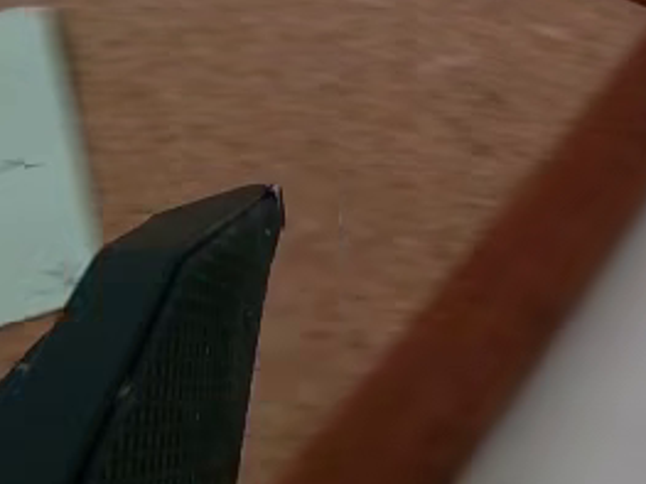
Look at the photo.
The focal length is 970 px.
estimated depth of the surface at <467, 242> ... 0.165 metres
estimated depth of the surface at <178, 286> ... 0.077 metres
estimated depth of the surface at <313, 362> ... 0.153 metres
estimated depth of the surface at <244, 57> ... 0.194 metres
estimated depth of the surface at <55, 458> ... 0.063 metres
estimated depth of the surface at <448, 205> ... 0.170 metres
